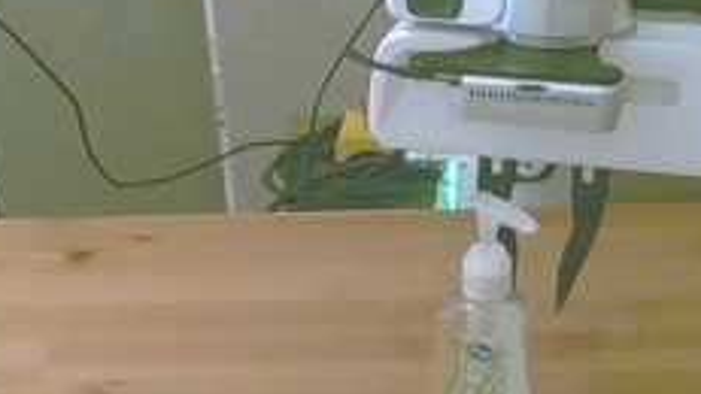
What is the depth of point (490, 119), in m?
0.66
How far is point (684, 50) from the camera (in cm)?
60.9
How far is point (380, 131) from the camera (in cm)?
67.9
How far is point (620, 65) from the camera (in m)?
0.62
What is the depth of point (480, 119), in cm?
65.9
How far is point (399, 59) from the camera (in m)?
0.65
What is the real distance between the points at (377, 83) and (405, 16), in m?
0.05
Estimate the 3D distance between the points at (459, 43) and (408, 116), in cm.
5.7
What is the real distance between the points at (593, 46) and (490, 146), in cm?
8.0
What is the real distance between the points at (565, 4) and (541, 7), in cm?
1.2
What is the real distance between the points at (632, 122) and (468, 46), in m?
0.10
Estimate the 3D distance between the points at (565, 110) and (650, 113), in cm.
4.4
